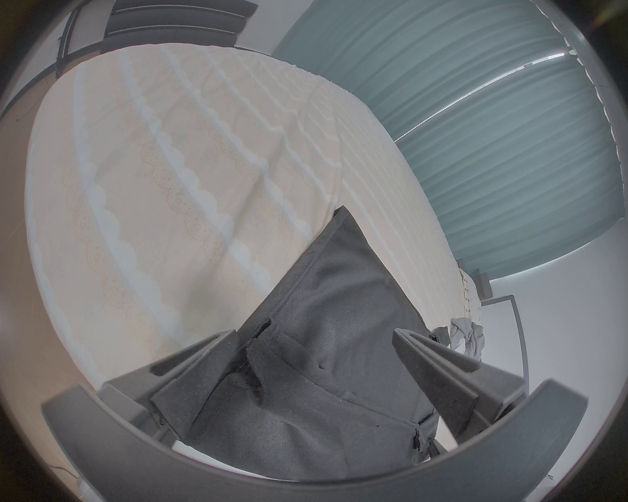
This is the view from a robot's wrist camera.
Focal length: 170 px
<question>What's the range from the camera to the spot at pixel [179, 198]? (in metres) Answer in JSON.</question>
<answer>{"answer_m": 0.116}</answer>
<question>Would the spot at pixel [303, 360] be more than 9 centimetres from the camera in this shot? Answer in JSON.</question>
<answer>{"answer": true}</answer>
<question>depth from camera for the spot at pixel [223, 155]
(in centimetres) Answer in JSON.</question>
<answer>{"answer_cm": 15.4}</answer>
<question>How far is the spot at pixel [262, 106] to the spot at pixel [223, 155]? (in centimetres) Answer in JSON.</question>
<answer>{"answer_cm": 15.6}</answer>
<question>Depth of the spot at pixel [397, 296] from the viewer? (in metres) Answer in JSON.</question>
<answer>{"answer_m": 0.280}</answer>
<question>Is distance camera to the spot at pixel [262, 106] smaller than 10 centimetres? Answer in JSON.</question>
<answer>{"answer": false}</answer>
